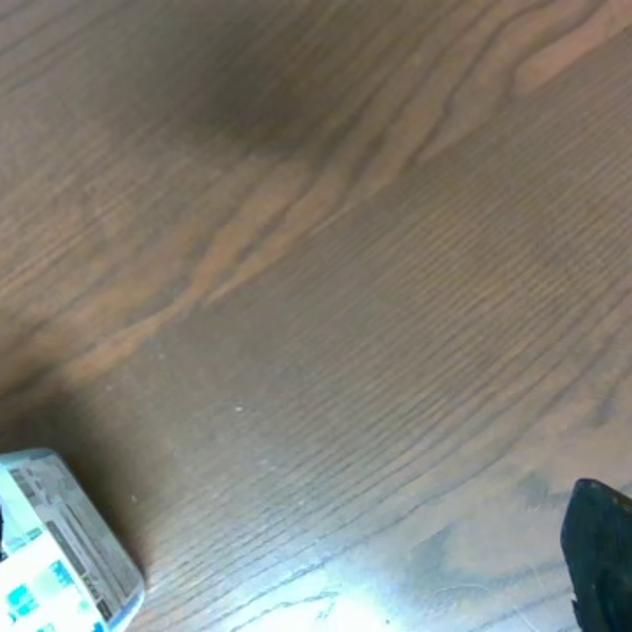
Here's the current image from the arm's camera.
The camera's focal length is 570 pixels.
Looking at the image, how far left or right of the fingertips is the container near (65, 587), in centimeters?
Roughly 10.5 centimeters to the left.
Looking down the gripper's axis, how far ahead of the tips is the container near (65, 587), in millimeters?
Around 123 millimeters to go.
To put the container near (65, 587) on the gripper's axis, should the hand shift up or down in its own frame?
It's down in the gripper's frame.
